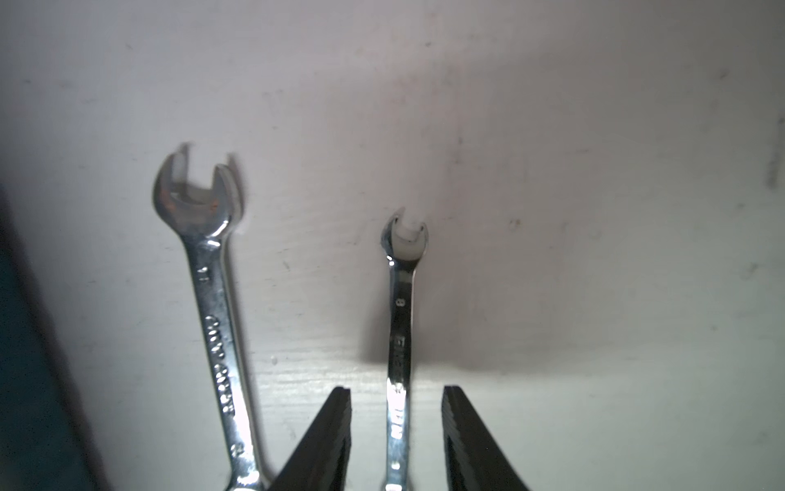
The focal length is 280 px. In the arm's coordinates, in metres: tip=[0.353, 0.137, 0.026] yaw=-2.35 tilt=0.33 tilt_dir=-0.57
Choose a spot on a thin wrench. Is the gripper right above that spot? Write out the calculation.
Thin wrench: at (401, 306)
Going straight down, the gripper lands at: (395, 379)
Offset right in the image ≈ 0.002 m
Offset up in the image ≈ 0.028 m
Image right, in the arm's axes = (cos(yaw), sin(yaw)) = (cos(-2.35), sin(-2.35)) = (-0.703, -0.711)
Image up, in the arm's axes = (-sin(yaw), cos(yaw)) = (0.711, -0.703)
Move = offset right × image right + offset up × image up = 0.002 × (-0.703, -0.711) + 0.028 × (0.711, -0.703) = (0.019, -0.021) m
Target = tip + move = (0.353, 0.137) + (0.019, -0.021) = (0.372, 0.116) m
Length of the move = √(0.019² + (-0.021)²) = 0.028 m
Lined up (within 0.02 m)? 0.028 ≥ 0.02, so no
